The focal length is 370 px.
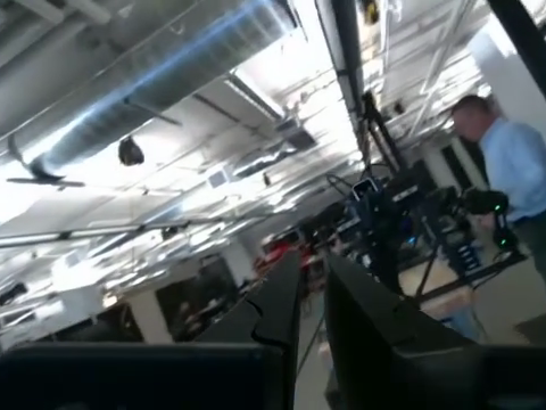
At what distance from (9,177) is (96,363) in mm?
3643

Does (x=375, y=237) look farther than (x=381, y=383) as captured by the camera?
Yes

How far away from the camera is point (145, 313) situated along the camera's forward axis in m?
4.61

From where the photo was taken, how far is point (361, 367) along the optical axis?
69 mm

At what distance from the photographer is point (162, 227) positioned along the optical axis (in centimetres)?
491.0

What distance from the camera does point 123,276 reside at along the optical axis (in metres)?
4.69

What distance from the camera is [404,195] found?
27.68 inches

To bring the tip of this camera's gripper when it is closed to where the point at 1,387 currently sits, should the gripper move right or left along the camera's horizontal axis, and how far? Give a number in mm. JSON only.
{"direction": "left", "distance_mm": 39}

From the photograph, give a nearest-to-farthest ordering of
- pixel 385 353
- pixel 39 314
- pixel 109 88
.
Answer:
pixel 385 353 → pixel 109 88 → pixel 39 314

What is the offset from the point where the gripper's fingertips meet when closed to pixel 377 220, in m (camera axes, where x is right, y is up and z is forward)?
(0.187, -0.009, 0.593)

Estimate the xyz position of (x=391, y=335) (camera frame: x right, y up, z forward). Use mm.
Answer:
(20, -22, 60)

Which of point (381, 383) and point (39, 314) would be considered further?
point (39, 314)

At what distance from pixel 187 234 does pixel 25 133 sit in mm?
2443

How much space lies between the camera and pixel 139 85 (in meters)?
2.59

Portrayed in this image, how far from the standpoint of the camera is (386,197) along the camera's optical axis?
71.6 centimetres

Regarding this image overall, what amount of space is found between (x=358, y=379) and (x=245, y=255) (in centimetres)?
503.5

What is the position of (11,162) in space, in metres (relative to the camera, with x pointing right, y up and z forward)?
(-2.045, 0.334, 2.926)

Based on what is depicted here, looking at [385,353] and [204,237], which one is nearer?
[385,353]

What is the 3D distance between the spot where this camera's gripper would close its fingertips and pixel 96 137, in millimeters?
3163

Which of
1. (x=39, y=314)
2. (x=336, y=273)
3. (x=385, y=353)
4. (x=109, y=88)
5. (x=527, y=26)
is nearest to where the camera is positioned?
(x=385, y=353)

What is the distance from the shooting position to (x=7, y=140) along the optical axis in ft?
9.41

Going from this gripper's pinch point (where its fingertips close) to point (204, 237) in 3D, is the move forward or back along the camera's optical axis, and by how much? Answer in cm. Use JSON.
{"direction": "forward", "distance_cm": 490.3}

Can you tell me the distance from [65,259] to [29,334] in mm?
923

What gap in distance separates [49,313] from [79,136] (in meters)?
2.68

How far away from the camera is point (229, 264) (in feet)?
16.33

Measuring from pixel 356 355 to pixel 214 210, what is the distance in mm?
5101

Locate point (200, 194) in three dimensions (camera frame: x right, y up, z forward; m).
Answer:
(-0.968, 0.145, 5.002)
